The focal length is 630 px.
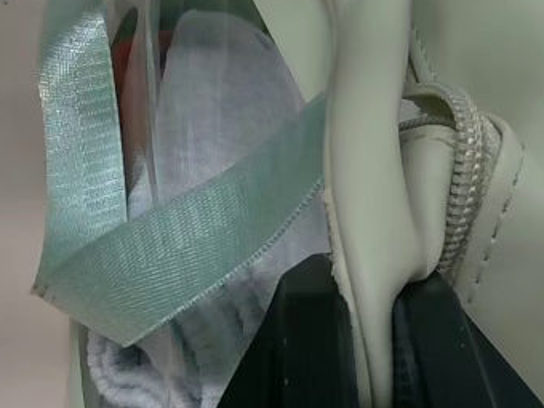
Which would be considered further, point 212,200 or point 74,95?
point 74,95

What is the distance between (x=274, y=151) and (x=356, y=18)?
0.082ft

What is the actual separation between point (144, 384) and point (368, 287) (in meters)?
0.118

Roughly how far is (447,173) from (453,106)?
0.041ft

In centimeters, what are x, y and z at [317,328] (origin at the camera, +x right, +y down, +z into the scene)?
(0.5, 1.4, 7.0)

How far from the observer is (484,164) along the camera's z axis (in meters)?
0.091

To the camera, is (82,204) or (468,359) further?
(82,204)

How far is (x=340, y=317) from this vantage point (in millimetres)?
72

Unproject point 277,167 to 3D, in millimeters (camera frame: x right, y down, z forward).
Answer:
(1, -6, 104)

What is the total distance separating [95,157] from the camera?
0.533 feet

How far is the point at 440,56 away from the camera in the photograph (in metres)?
0.119

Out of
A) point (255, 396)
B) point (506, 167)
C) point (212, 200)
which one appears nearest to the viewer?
point (255, 396)

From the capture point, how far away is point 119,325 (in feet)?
0.415

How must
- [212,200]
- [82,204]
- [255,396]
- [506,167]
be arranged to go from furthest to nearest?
[82,204] > [212,200] > [506,167] > [255,396]

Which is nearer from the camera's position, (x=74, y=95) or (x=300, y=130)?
(x=300, y=130)

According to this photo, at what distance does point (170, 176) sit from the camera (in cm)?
17.3

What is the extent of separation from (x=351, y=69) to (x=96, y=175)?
0.089m

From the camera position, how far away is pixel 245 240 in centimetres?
10.9

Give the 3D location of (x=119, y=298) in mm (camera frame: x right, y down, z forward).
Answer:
(-30, 18, 124)

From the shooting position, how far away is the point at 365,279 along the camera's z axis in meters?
0.076

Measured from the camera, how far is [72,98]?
0.167m

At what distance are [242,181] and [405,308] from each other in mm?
43

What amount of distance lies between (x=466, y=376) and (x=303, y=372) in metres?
0.017
